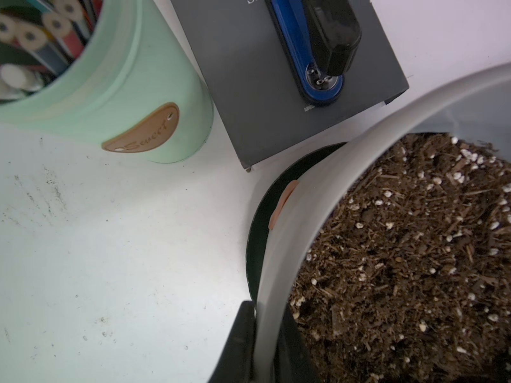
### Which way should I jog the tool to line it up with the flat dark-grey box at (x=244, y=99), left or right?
Left.

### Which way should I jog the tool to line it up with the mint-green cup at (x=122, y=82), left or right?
Left.

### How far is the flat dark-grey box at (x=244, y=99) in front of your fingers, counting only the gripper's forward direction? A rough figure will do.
Approximately 15cm.

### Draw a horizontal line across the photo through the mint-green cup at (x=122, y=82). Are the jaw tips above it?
No.

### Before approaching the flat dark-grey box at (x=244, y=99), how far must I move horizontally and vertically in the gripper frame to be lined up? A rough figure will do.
Left 2cm and up 7cm.

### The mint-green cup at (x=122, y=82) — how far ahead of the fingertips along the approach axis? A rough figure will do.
Approximately 5cm.

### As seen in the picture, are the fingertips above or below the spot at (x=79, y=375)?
Above.

